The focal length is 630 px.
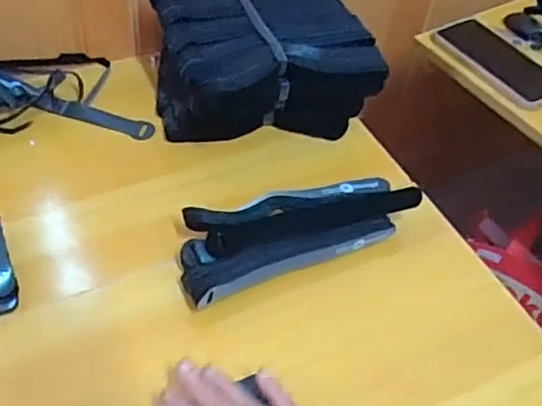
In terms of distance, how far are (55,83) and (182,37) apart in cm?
13.8

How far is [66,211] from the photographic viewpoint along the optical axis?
571 millimetres

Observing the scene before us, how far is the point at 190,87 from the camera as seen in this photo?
61.4 centimetres

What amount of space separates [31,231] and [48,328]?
0.096 meters

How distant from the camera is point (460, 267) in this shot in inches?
22.50

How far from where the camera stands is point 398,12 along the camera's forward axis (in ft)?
3.009

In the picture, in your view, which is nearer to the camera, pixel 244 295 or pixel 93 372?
pixel 93 372

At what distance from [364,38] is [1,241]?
0.398 meters

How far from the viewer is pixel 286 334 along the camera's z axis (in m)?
0.535

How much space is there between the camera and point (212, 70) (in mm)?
605

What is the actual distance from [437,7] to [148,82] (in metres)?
0.476

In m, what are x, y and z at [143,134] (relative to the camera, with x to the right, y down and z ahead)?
(-0.134, -0.072, 0.658)

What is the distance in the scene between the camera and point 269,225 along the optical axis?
0.553 meters

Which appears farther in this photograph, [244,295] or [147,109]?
[147,109]

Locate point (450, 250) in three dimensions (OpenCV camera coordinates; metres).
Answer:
(0.165, 0.044, 0.586)

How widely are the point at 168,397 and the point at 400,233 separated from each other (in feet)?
0.908

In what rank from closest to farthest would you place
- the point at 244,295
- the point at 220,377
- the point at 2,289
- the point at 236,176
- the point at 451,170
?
the point at 220,377, the point at 2,289, the point at 244,295, the point at 236,176, the point at 451,170

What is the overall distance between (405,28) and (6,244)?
0.656m

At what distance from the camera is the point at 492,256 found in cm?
88.2

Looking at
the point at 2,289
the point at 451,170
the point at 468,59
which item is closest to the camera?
the point at 2,289

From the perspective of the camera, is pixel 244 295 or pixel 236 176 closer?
pixel 244 295

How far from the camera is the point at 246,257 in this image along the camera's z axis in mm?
535

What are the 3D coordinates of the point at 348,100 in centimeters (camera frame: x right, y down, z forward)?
(8.0, -10.6, 65.4)
